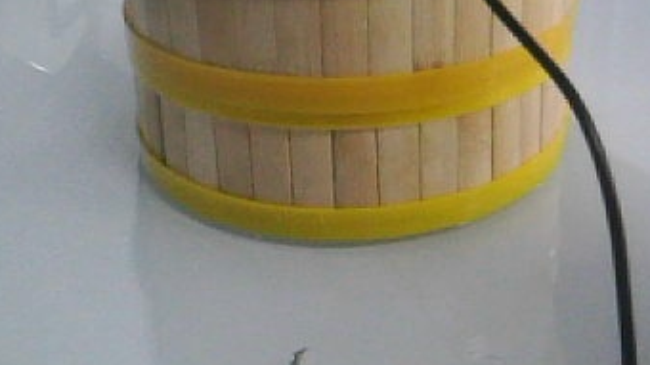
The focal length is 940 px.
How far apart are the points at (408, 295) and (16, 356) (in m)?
0.15
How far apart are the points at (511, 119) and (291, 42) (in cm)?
10.6
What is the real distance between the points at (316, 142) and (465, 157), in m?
0.07
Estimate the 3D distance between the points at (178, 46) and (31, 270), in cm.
11.2
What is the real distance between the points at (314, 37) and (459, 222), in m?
0.11
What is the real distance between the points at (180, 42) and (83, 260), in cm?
10.2
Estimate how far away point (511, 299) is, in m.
0.37
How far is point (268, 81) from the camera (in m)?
0.37
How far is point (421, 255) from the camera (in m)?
0.40
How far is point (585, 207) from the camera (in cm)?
43.2
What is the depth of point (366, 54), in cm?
36.8
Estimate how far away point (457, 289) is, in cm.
38.0
